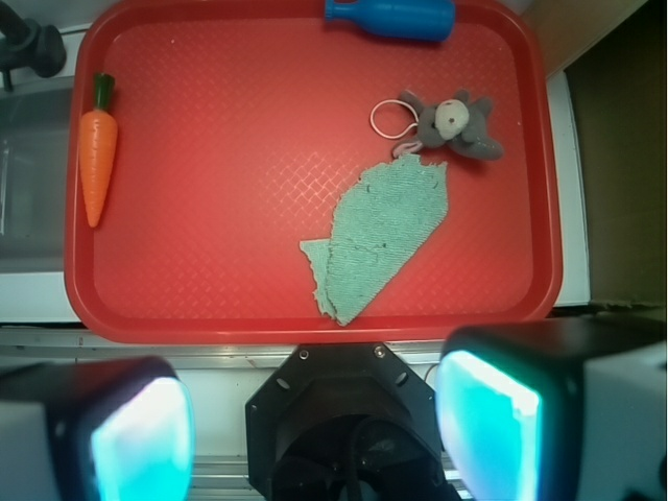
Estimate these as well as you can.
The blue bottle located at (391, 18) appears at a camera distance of 28.2 centimetres.
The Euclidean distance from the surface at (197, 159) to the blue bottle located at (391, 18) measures 20.6 centimetres.
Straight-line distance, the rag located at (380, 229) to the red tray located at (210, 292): 15.4 centimetres.
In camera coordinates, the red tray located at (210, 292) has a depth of 29.1 centimetres.
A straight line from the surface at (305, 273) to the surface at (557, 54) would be 28.9 centimetres long.
